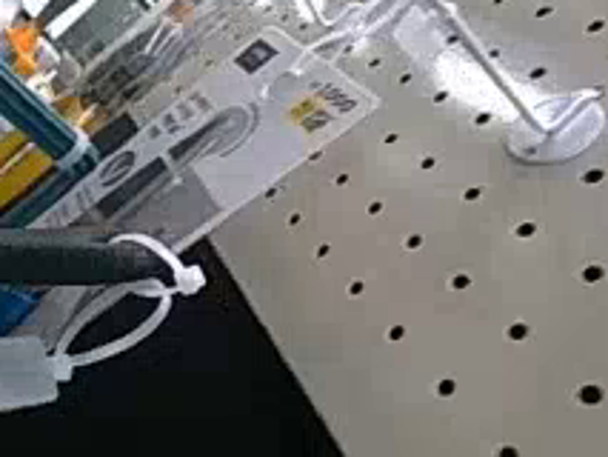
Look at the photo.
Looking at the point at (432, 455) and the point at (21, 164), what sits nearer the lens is the point at (432, 455).
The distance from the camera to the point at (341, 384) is twenty-three centimetres.
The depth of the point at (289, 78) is twenty centimetres.
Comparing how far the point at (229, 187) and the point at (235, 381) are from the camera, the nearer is the point at (229, 187).
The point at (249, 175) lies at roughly eighteen centimetres from the camera.
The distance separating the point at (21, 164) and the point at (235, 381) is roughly seventeen centimetres.
